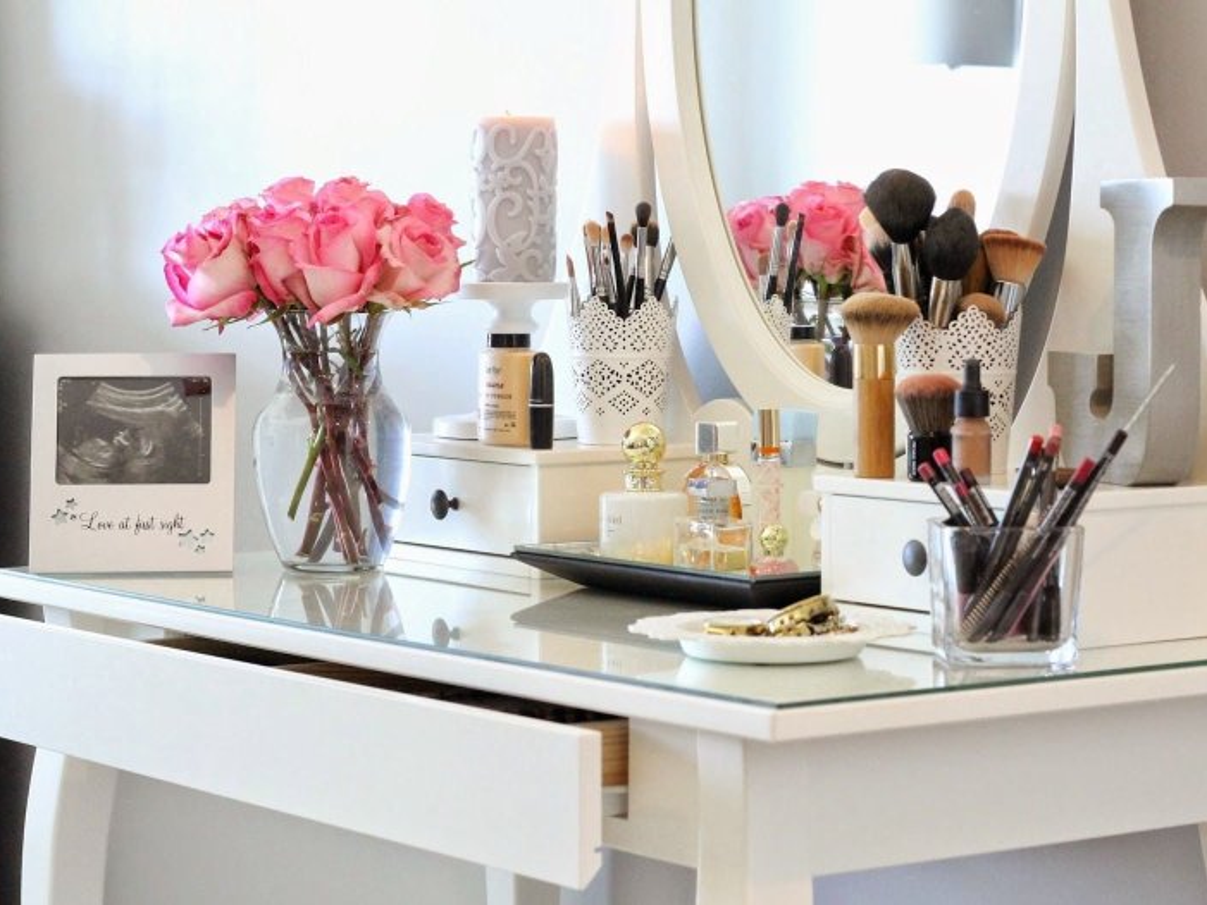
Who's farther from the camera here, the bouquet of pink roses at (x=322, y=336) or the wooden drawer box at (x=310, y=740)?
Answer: The bouquet of pink roses.
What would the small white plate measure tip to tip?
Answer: 20 cm.
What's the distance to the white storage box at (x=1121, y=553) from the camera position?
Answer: 227 cm.
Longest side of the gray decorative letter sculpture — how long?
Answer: 22 cm.
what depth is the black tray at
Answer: 250 cm.
